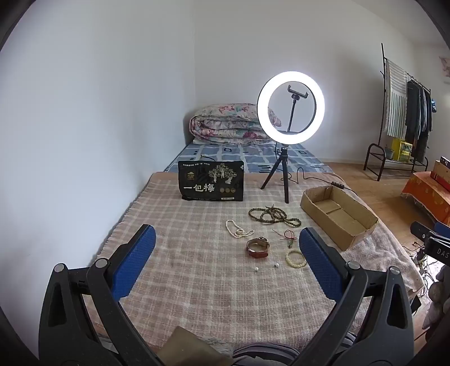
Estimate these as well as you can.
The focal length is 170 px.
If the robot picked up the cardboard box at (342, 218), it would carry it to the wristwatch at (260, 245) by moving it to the left in the frame.
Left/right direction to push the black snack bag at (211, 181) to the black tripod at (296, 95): right.
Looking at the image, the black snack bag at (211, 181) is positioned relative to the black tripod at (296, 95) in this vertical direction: down.
